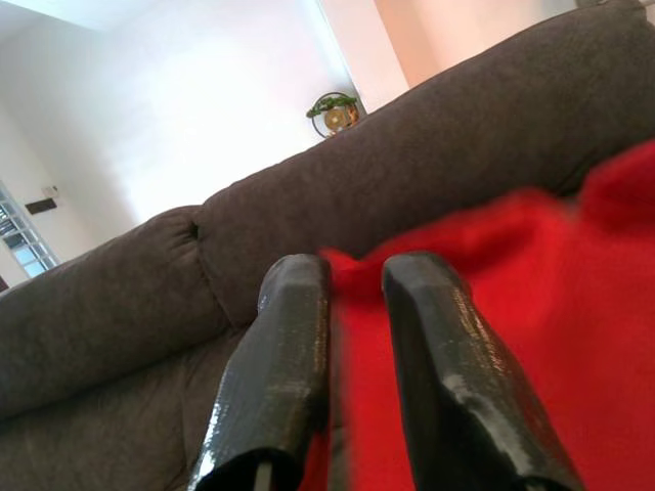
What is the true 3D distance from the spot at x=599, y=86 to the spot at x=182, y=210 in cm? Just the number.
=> 61.3
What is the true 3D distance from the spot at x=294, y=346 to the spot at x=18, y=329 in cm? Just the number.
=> 80.0
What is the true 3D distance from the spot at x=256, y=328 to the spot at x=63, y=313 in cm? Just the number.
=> 72.5
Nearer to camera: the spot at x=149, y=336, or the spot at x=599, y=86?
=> spot at x=599, y=86
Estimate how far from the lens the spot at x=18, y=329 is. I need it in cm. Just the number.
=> 67.0
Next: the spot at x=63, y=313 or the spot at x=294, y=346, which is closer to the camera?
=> spot at x=294, y=346
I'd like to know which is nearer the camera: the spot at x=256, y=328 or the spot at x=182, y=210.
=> spot at x=256, y=328
